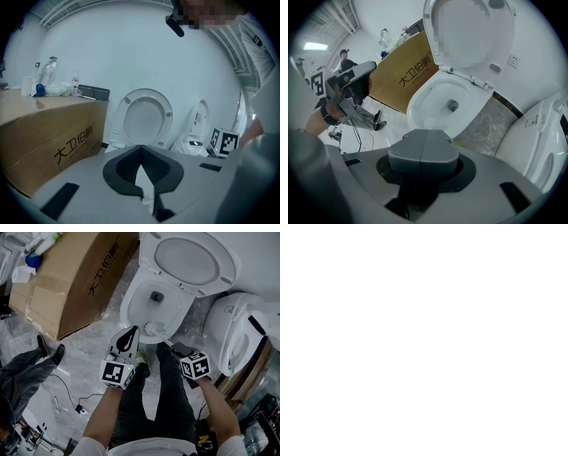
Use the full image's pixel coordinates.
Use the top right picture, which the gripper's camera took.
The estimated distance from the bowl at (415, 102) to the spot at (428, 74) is 36.3 cm.
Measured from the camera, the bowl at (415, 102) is 41.2 cm away.
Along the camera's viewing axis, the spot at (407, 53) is 37.8 cm out.
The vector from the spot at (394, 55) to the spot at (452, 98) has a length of 51.4 cm.
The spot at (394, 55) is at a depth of 33.3 cm.
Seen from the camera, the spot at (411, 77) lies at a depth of 51.6 cm.
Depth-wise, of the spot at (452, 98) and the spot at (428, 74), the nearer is the spot at (452, 98).
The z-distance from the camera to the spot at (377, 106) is 137.0 cm.
